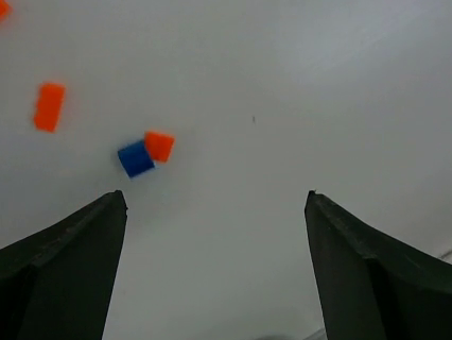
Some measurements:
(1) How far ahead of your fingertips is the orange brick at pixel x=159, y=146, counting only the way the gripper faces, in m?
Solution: 0.076
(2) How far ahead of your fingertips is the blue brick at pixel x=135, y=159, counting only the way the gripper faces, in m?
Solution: 0.067
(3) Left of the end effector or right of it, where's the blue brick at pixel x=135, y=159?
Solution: left
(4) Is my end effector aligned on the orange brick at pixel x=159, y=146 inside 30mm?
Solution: nope
